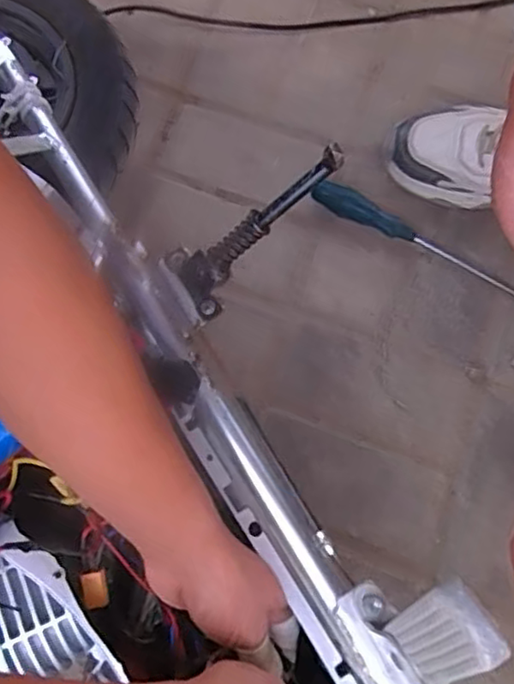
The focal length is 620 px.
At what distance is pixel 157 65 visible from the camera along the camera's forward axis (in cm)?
70.0

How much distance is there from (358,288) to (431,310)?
0.077 metres

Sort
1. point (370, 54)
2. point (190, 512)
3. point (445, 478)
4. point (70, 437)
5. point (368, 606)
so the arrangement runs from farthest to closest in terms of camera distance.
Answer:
point (370, 54), point (445, 478), point (368, 606), point (190, 512), point (70, 437)

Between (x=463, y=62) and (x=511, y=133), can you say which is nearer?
(x=511, y=133)

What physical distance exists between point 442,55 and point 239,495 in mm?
599

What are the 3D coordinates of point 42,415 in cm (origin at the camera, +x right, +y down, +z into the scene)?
(-11.0, 3.8, 30.8)

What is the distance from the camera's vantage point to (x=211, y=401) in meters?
0.428

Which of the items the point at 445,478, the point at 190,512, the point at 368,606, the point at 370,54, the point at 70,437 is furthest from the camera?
the point at 370,54

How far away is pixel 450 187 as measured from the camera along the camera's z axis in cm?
65.9

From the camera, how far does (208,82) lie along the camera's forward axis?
701 millimetres

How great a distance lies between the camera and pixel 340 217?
66.9 centimetres

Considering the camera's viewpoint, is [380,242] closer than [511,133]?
No

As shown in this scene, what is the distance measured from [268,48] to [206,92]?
3.51 inches

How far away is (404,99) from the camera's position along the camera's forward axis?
718mm

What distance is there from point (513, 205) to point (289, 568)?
0.891ft

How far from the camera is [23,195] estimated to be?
254 mm

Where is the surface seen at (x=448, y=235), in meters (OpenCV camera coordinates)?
(0.201, -0.114, 0.677)

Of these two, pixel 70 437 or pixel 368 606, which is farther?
pixel 368 606

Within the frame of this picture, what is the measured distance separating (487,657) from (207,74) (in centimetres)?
63.1

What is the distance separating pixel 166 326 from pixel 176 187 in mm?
294

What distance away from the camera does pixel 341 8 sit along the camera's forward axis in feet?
2.422

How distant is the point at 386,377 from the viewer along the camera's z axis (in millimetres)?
642

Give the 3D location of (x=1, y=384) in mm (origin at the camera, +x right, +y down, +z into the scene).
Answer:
(-129, 22, 300)
